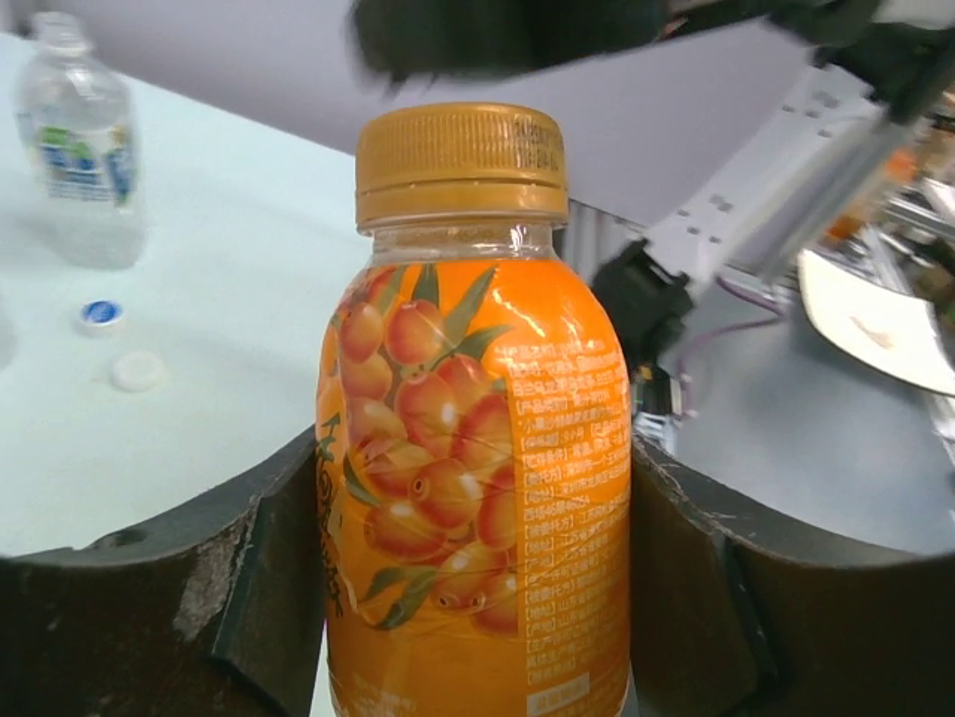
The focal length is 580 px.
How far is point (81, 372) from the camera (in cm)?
43.9
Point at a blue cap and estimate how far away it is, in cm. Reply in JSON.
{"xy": [100, 314], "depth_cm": 46.4}
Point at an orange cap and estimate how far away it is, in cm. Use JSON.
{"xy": [460, 157], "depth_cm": 10.0}
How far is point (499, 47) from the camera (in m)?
0.16
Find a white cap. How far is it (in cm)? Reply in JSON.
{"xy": [136, 371], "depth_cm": 45.1}
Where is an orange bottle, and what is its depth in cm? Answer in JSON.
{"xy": [470, 493], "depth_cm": 9.4}
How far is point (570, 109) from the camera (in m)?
0.71
